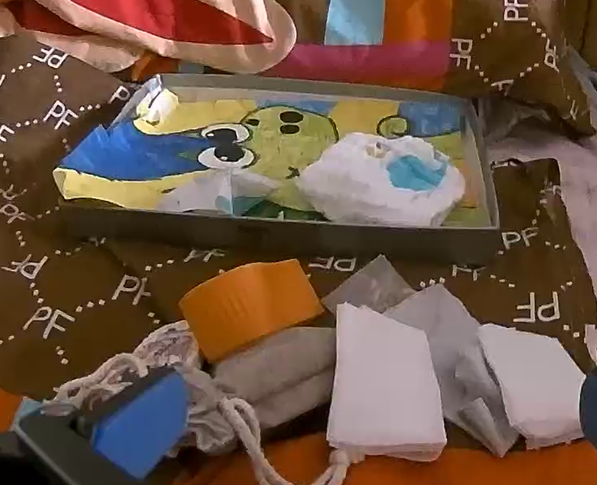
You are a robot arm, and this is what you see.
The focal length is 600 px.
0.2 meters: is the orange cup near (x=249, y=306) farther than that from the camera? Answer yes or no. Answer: yes
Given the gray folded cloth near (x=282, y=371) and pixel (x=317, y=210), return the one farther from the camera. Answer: pixel (x=317, y=210)
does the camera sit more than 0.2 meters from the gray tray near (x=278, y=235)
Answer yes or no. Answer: yes
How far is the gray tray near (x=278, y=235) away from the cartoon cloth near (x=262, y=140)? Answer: 0.190 meters
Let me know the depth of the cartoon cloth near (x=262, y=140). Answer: 0.619 meters
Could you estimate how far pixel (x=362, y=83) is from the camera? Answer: 0.653 meters
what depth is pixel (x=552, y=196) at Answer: 0.516 meters
